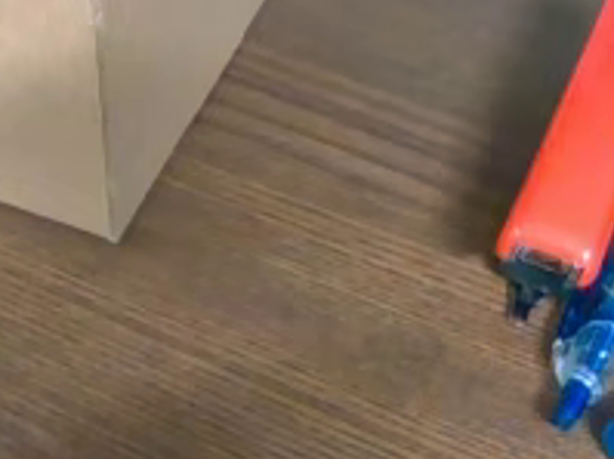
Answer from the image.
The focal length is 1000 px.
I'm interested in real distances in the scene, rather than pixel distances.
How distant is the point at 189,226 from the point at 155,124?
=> About 1.1 inches.
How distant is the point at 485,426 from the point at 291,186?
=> About 3.2 inches.
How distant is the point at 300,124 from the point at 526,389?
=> About 3.8 inches.
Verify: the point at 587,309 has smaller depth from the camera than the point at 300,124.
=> Yep.
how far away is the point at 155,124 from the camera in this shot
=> About 9.9 inches.
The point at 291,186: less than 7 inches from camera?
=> Nope.
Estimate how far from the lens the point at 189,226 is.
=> About 10.2 inches.
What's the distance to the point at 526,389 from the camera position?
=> About 9.3 inches.
